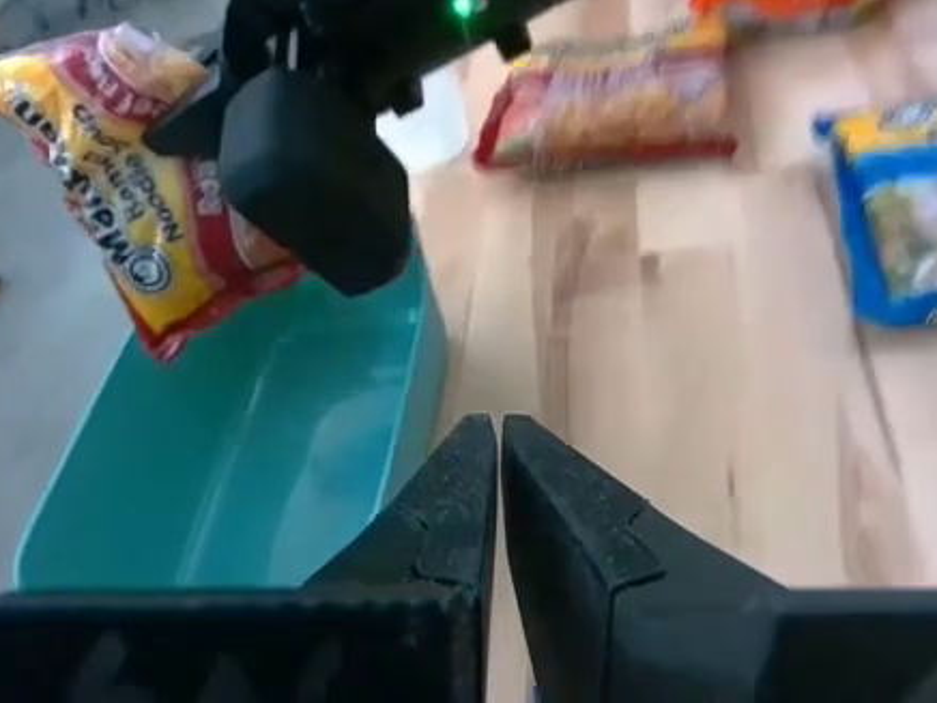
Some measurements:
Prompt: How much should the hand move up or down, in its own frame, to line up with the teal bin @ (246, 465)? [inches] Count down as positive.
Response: 5.4

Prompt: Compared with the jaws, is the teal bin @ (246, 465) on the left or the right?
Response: left

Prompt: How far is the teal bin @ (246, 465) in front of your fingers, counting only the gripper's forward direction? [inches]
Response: 8.6

